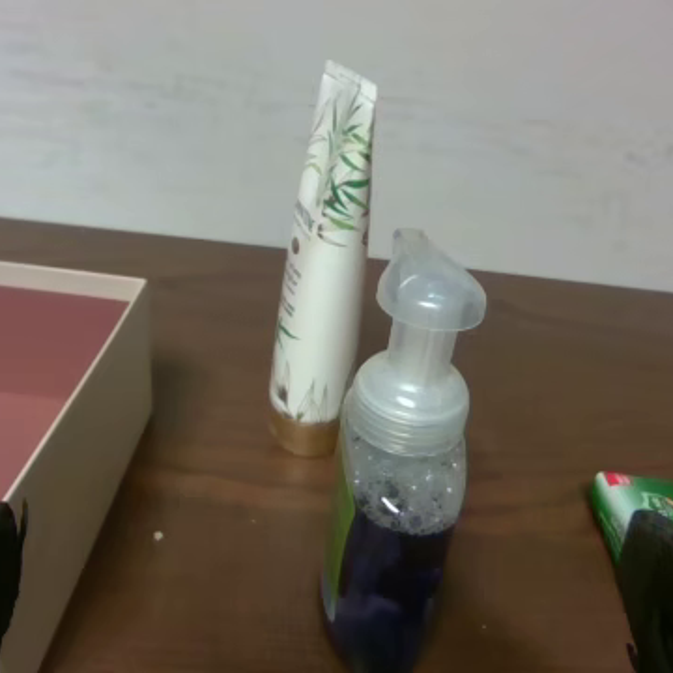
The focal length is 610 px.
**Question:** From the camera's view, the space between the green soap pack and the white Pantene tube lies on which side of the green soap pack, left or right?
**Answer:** Left.

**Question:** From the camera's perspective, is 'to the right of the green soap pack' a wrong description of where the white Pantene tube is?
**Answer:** Yes.

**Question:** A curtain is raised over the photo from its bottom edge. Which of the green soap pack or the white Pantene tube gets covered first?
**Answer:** The green soap pack.

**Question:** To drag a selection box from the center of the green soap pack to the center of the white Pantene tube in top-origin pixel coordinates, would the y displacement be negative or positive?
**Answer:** Negative.

